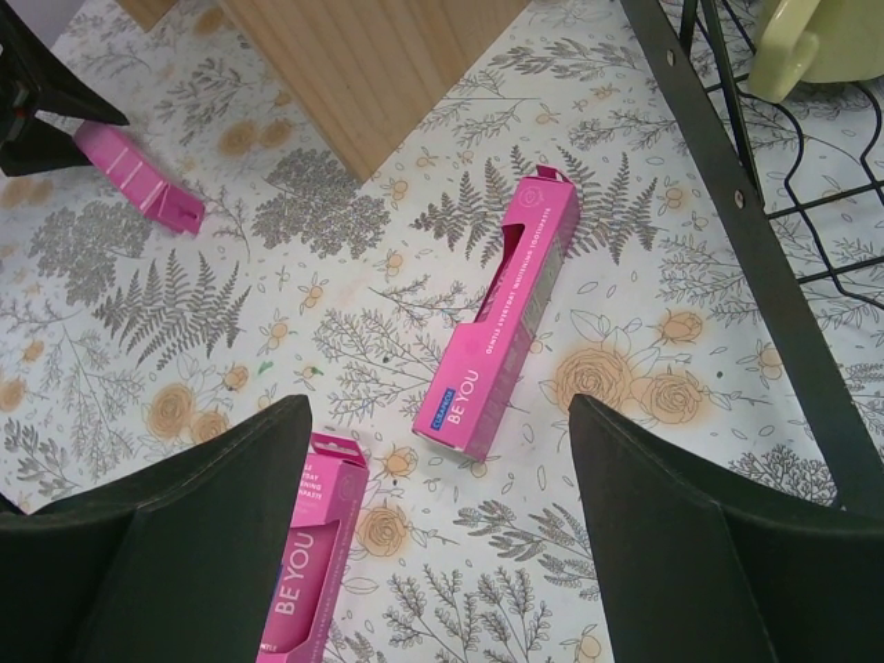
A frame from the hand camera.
<question>If the gripper shifted slightly left, as seen from its camera, would its distance to the yellow-green mug become smaller or larger? Return JSON.</question>
<answer>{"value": "larger"}</answer>
<question>Suppose the yellow-green mug gets bumped rightward in the photo. Does that move it toward the centre? Return JSON.</question>
<answer>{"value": "no"}</answer>
